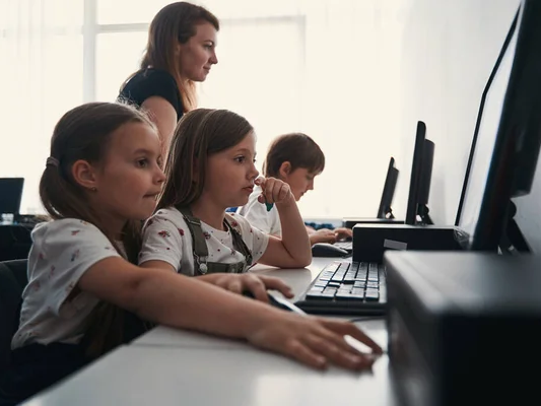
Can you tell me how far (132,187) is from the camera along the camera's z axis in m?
1.00

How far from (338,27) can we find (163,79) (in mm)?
2546

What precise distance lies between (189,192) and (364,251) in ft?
1.51

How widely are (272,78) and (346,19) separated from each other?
0.64 meters

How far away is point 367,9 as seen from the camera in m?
3.90

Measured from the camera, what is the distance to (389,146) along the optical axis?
3.87m

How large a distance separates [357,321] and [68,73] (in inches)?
161

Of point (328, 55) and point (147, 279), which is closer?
point (147, 279)

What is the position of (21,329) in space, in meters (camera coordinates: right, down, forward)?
(-0.38, 0.20, 0.89)

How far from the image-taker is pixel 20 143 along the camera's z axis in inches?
170

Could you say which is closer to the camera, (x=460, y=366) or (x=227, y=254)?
(x=460, y=366)

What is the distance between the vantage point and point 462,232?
103 centimetres

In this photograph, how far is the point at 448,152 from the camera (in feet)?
6.56

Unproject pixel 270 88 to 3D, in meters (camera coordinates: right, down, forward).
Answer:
(0.00, -0.79, 3.99)

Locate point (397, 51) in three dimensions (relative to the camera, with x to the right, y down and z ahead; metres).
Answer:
(0.85, -1.02, 3.84)

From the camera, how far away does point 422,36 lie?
9.30 ft

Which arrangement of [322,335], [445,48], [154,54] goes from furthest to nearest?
1. [445,48]
2. [154,54]
3. [322,335]

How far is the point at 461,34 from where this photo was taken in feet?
6.03

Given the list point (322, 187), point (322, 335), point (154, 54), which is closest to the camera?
point (322, 335)

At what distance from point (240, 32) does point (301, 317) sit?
12.1 ft

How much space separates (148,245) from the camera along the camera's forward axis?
40.8 inches

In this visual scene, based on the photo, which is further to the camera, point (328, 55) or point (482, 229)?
point (328, 55)

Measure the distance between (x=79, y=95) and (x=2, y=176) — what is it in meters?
0.84
